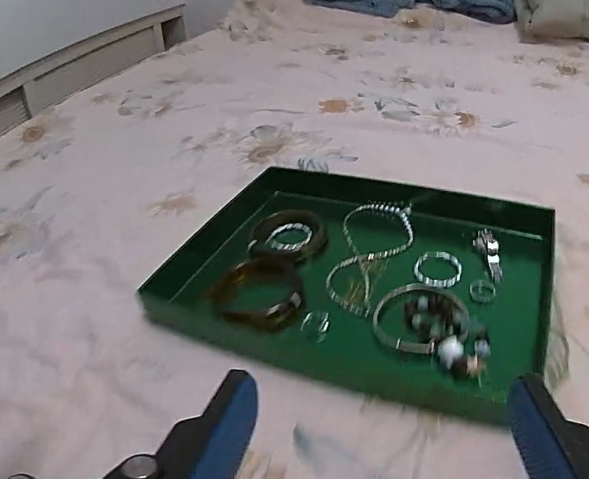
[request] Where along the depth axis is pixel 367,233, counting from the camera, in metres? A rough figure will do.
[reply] 0.42 metres
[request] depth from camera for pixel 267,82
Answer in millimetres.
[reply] 893 millimetres
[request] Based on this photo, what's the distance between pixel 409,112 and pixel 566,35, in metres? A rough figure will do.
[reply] 0.74 metres
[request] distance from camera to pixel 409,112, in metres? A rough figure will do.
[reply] 0.66 metres
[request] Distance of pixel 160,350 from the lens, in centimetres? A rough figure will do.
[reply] 33 centimetres
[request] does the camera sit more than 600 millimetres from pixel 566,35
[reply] yes
